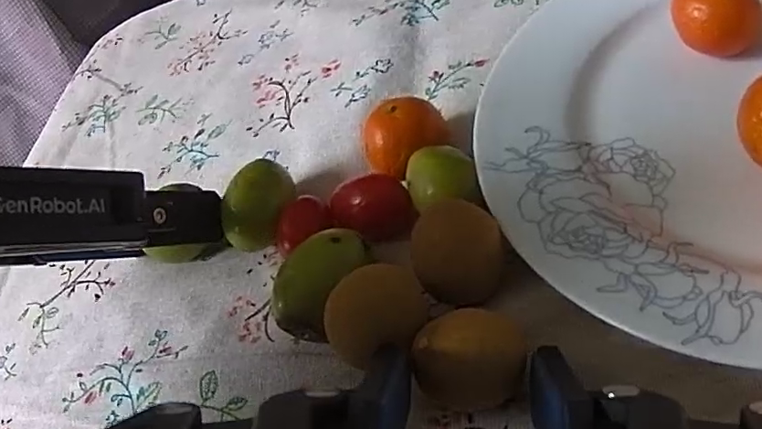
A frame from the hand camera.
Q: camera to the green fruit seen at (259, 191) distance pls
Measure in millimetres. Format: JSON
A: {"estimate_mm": 229}
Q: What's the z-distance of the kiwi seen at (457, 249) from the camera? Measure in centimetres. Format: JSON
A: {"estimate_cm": 18.3}
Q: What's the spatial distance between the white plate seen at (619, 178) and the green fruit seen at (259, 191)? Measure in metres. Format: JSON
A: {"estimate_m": 0.121}
